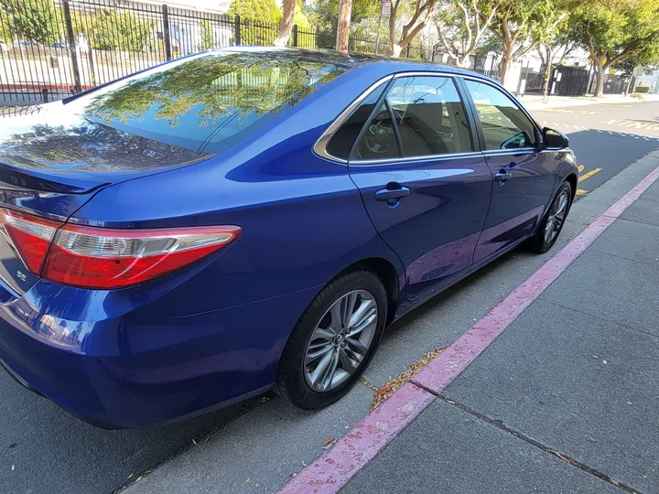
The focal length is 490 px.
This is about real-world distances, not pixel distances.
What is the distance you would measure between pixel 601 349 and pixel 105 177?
3.12m

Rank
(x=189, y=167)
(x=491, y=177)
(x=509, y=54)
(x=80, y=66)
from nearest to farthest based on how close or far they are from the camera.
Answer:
(x=189, y=167) → (x=491, y=177) → (x=80, y=66) → (x=509, y=54)

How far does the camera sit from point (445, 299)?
3.82m

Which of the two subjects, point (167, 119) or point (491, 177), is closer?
point (167, 119)

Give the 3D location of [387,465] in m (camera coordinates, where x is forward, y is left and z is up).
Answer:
(2.16, -0.26, -0.96)

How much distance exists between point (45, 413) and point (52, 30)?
43.1ft

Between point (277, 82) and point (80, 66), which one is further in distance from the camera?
point (80, 66)

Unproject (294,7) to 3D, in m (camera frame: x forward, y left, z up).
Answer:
(12.91, 0.93, 6.33)

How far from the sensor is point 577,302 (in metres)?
3.88

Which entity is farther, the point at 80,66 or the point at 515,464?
the point at 80,66

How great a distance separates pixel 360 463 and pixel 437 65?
2.36 metres

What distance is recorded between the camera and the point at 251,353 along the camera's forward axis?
1.94 metres

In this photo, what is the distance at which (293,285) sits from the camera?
1.97m

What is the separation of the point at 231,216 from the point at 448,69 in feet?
6.75

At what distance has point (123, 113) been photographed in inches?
95.3

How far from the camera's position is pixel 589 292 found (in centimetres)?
408

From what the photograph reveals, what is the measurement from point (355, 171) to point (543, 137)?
2542 millimetres

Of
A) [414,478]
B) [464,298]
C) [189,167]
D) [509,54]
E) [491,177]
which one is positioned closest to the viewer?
[189,167]

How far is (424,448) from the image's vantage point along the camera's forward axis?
2.27m

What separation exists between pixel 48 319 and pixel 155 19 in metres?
14.7

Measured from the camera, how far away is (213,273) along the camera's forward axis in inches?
66.9

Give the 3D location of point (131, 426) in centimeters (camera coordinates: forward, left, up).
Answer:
(175, 71, -64)

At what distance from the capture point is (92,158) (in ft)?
6.01
